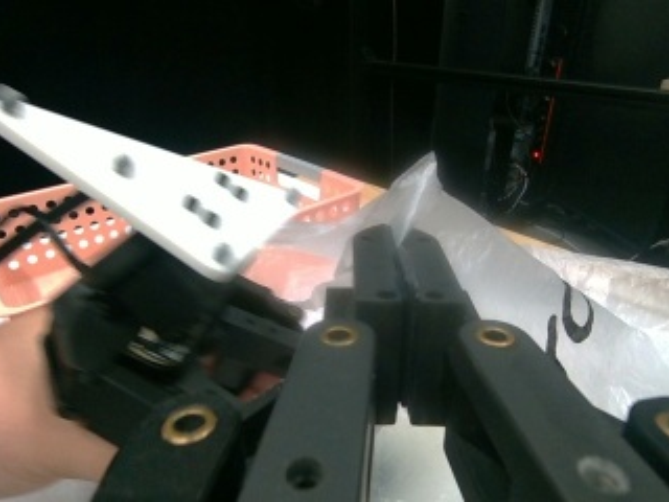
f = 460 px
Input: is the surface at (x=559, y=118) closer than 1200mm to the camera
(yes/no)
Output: no
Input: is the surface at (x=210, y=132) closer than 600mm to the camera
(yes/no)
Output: no
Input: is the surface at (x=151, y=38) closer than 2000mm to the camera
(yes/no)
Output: yes
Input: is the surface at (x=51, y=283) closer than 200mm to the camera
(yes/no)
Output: no
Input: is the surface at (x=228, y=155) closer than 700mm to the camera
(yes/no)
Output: yes
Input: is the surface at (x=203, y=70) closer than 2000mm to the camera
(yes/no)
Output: yes
